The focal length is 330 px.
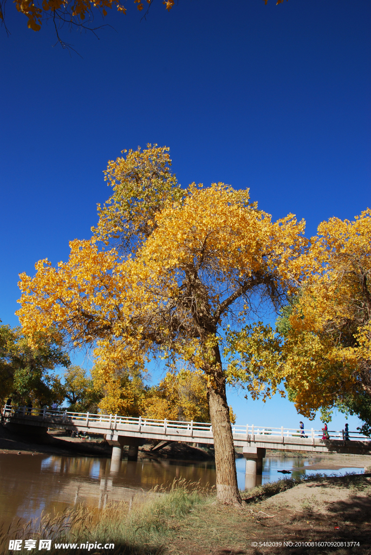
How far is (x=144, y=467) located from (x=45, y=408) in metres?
11.0

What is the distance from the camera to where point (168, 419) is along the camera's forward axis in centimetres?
3228

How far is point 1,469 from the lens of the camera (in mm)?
17359

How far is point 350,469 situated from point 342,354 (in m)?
34.7

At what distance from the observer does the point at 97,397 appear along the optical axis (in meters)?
40.2

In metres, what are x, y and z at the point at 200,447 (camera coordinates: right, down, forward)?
(2.14, 24.00, 46.84)

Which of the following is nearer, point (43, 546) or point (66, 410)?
point (43, 546)

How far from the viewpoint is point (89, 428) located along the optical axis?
92.8 ft

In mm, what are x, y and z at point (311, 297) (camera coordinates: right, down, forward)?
(5013, 789, 13266)

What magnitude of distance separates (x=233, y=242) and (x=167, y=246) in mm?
1900

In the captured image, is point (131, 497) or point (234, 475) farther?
point (131, 497)

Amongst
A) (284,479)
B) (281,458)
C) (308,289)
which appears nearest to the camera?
(308,289)

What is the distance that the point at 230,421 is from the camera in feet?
31.9

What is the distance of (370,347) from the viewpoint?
10359 mm

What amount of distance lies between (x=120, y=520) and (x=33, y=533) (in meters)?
1.78

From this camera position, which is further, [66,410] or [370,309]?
[66,410]

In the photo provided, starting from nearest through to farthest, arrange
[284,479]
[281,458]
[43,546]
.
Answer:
1. [43,546]
2. [284,479]
3. [281,458]

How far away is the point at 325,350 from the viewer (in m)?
11.1

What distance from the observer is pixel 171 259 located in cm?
879

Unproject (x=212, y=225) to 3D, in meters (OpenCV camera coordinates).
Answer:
(0.73, -1.39, 8.94)

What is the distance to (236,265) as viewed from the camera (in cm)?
944

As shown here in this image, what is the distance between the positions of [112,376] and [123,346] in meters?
20.9

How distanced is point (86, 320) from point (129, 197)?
522 centimetres
